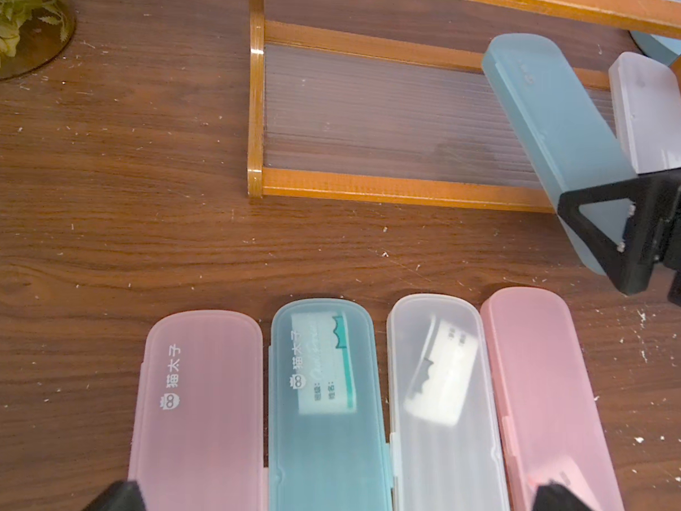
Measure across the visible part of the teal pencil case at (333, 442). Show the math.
Physical size ≈ 7.6 cm
Opposite edges: (269, 442), (385, 442)
Size in the image = 385 − 269 = 116 px
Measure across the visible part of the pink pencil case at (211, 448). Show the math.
Physical size ≈ 7.5 cm
Opposite edges: (131, 448), (262, 448)
Size in the image = 262 − 131 = 131 px
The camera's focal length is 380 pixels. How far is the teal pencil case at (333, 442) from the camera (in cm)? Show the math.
Distance from the camera = focal length × physical size ÷ size in the image = 380 × 7.6 ÷ 116 = 24.9 cm
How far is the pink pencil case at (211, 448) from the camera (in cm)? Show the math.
Distance from the camera = focal length × physical size ÷ size in the image = 380 × 7.5 ÷ 131 = 21.8 cm
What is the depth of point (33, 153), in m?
0.30
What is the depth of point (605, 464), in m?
0.27
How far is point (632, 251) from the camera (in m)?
0.21
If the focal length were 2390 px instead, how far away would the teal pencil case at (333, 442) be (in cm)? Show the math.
Distance from the camera = focal length × physical size ÷ size in the image = 2390 × 7.6 ÷ 116 = 156.6 cm
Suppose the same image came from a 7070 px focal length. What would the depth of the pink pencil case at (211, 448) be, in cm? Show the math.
Distance from the camera = focal length × physical size ÷ size in the image = 7070 × 7.5 ÷ 131 = 404.8 cm
